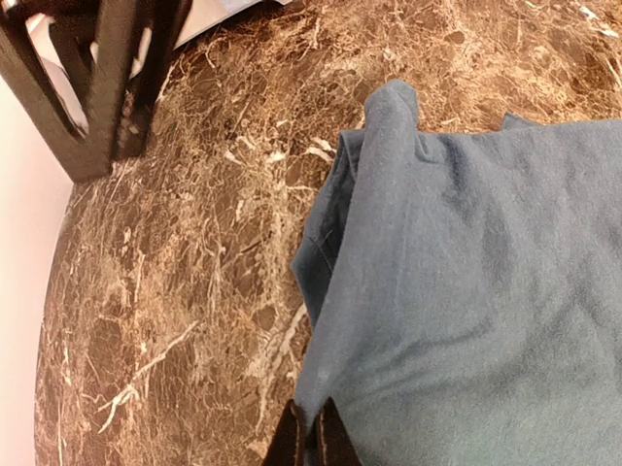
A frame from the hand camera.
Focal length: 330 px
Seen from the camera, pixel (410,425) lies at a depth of 13.0cm.
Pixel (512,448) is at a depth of 10.9cm.
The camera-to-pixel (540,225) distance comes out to 14.0cm.
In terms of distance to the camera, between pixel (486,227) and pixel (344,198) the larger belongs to pixel (344,198).
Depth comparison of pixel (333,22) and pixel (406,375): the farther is pixel (333,22).
